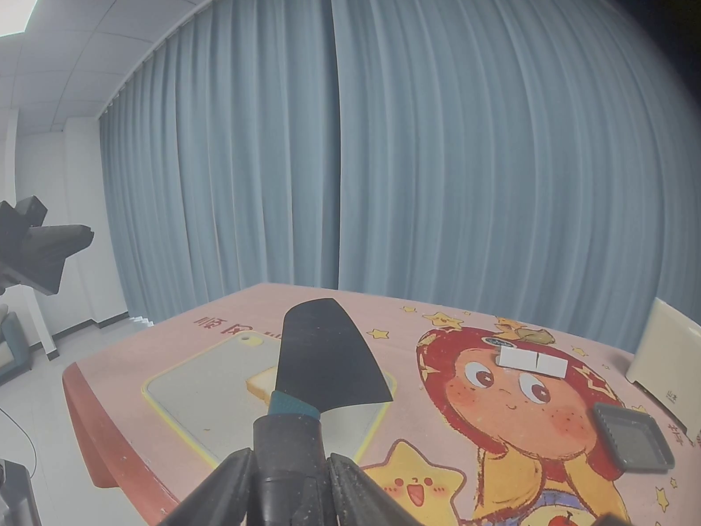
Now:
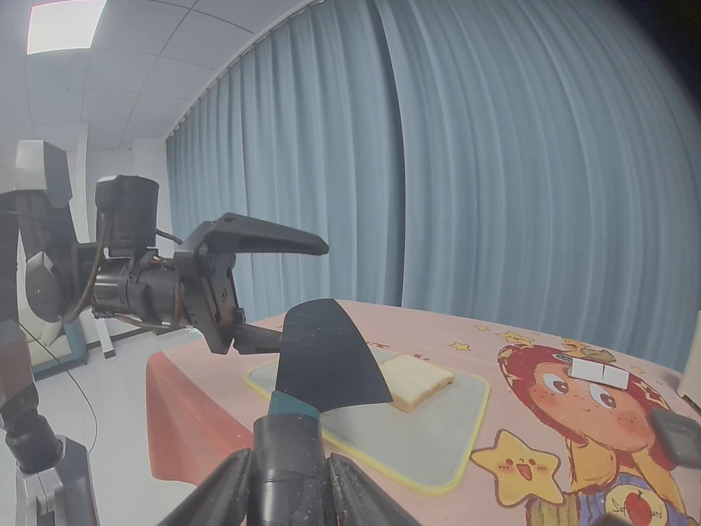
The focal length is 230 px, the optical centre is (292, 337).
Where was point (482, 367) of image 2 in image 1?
[395, 359]
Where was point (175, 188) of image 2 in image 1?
[108, 168]
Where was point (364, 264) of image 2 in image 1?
[300, 243]
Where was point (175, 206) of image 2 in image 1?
[109, 186]
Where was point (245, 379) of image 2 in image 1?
[142, 391]
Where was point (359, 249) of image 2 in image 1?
[295, 226]
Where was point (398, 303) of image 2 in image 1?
[335, 286]
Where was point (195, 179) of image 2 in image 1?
[128, 158]
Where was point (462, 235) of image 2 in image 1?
[398, 211]
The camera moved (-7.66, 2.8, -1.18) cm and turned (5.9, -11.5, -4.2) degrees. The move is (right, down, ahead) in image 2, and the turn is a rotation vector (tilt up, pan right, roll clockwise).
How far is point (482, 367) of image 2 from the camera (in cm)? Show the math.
In image 1: (395, 359)
Lens distortion: too large to triangulate
Depth ≈ 26.6 cm
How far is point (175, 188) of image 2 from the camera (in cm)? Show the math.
In image 1: (108, 168)
Lens distortion: too large to triangulate
Depth ≈ 253.4 cm
